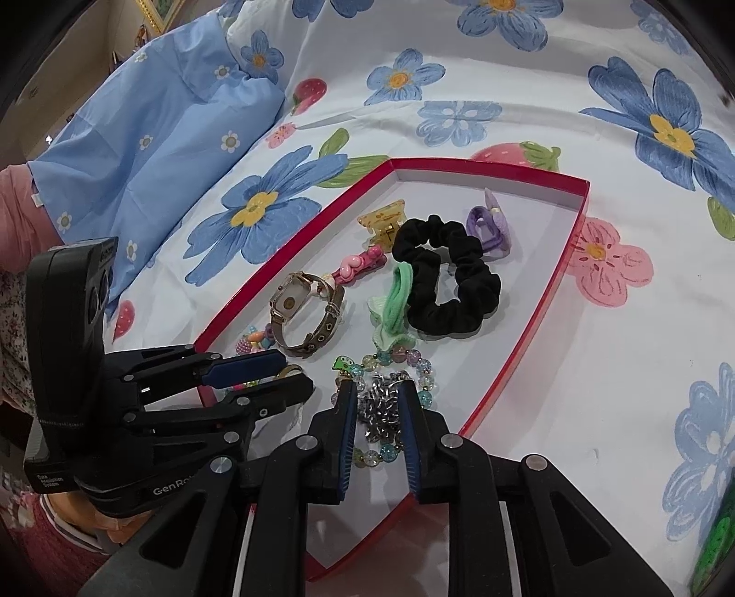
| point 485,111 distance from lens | 0.259 metres |
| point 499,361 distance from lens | 0.133 metres |
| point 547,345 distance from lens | 0.128 metres |
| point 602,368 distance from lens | 0.107 metres |
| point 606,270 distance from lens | 0.133 metres |
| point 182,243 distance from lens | 0.397 metres |
